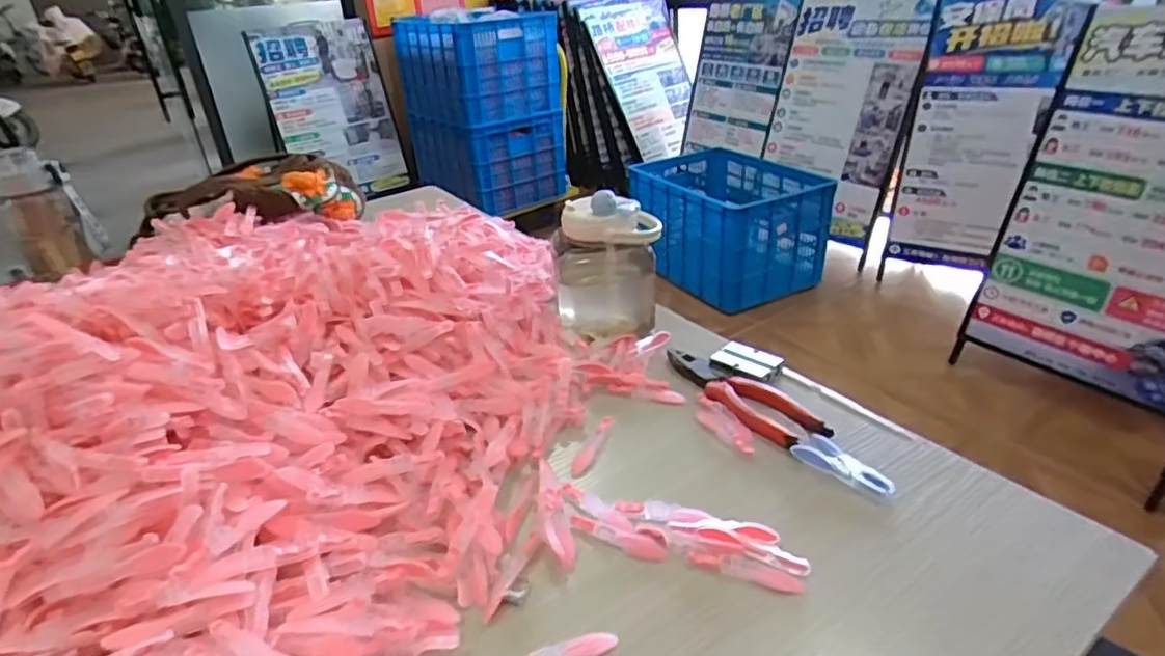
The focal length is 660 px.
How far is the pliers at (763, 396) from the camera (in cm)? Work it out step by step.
Opposite edges: (667, 350), (829, 438)
Actual span across the line of sight ≈ 18.1 cm
Span in the image = √((829 − 667)² + (438 − 350)²) = 184 px
Depth = focal length × actual span ÷ span in the image = 660 × 18.1 ÷ 184 = 64.9 cm
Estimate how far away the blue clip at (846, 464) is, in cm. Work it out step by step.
Opposite edges: (798, 441), (895, 491)
Actual span across the line of sight ≈ 8.8 cm
Span in the image = √((895 − 798)² + (491 − 441)²) = 109 px
Depth = focal length × actual span ÷ span in the image = 660 × 8.8 ÷ 109 = 53.3 cm
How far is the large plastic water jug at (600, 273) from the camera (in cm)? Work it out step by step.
Opposite edges: (607, 190), (607, 339)
Actual span across the line of sight ≈ 17.0 cm
Span in the image = 339 − 190 = 149 px
Depth = focal length × actual span ÷ span in the image = 660 × 17.0 ÷ 149 = 75.3 cm
